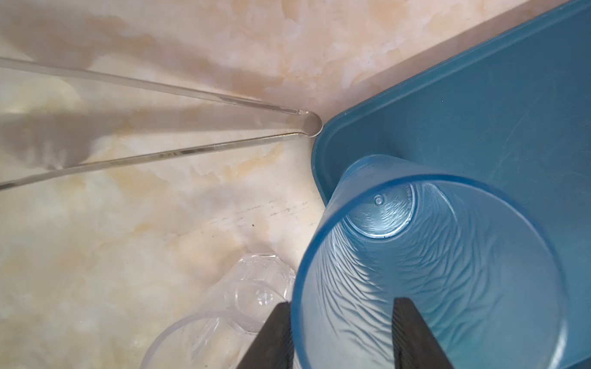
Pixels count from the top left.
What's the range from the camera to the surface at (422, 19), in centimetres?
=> 19.3cm
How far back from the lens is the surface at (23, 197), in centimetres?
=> 25.4cm
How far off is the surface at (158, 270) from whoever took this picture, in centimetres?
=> 25.2cm
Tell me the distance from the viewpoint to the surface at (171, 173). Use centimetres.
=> 23.7cm
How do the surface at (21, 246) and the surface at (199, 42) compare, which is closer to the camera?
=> the surface at (199, 42)
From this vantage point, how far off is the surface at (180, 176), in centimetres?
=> 23.6cm
